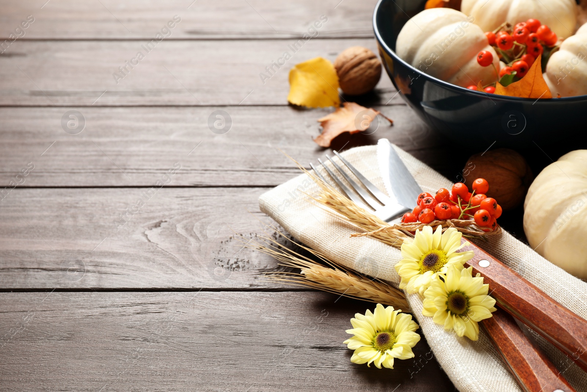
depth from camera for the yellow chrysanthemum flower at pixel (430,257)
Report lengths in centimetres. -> 39.5
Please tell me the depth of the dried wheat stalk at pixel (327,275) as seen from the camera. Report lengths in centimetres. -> 43.0
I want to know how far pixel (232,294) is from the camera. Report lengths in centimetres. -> 44.7
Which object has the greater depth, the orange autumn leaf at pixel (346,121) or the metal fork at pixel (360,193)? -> orange autumn leaf
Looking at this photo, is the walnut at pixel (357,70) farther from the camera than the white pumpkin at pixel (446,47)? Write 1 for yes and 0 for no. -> 1
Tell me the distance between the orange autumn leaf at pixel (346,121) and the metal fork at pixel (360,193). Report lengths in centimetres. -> 10.4
